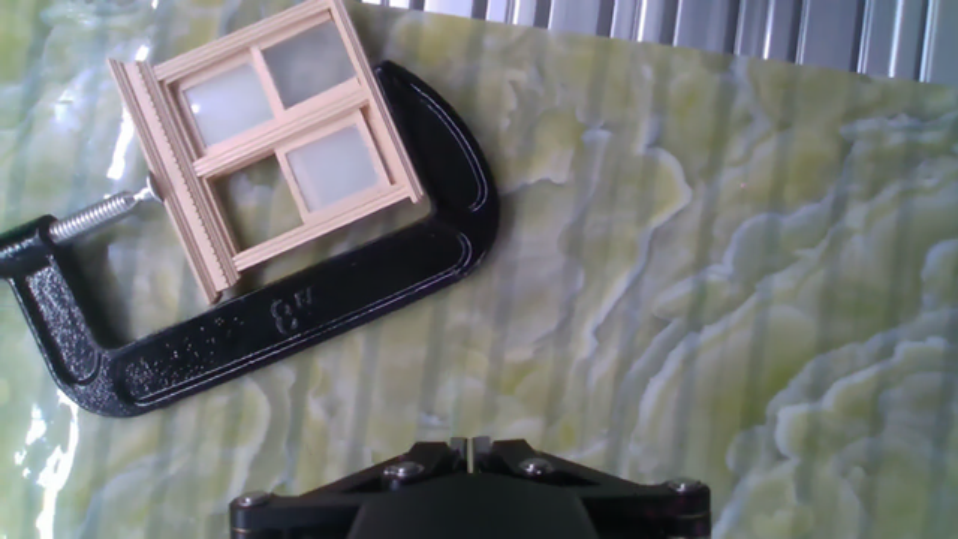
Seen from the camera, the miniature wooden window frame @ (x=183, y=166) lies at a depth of 412 mm.
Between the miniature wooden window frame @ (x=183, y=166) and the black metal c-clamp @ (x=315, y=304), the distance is 115 mm.
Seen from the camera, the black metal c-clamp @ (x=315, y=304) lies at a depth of 415 mm.
